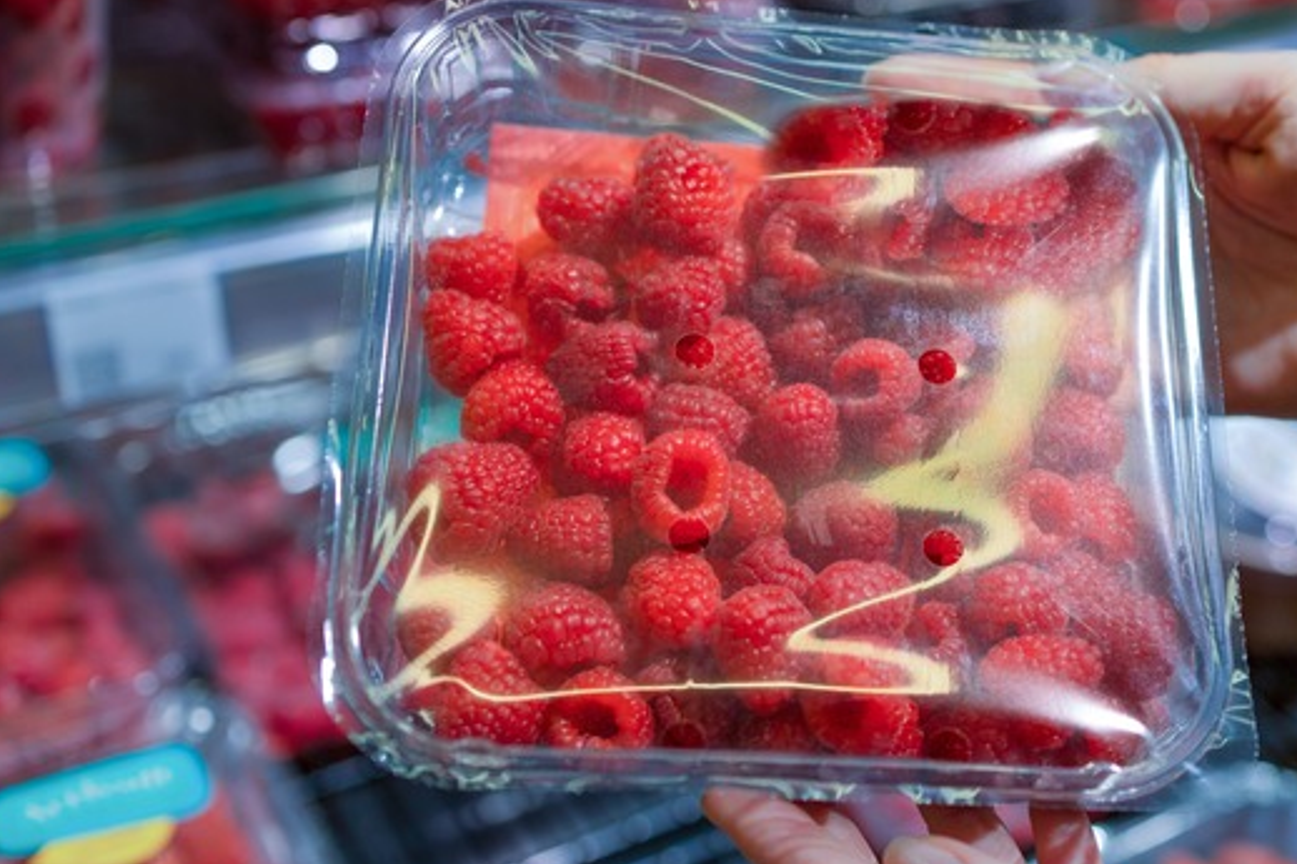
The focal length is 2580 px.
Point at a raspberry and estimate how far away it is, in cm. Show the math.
Pixel: (476, 492)
Edges: (411, 499), (539, 472)
Apparent size = √((539 − 411)² + (499 − 472)²) = 131 px
True size ≈ 2.6 cm
Distance = focal length × true size / apparent size = 2580 × 2.6 / 131 = 51.2 cm
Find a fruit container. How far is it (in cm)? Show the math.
Pixel: (774, 416)
Edges: (354, 311), (1218, 529)
Apparent size = √((1218 − 354)² + (529 − 311)²) = 891 px
True size ≈ 18.2 cm
Distance = focal length × true size / apparent size = 2580 × 18.2 / 891 = 52.7 cm
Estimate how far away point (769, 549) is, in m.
0.51
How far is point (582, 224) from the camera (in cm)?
53.3
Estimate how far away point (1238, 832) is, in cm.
76.3
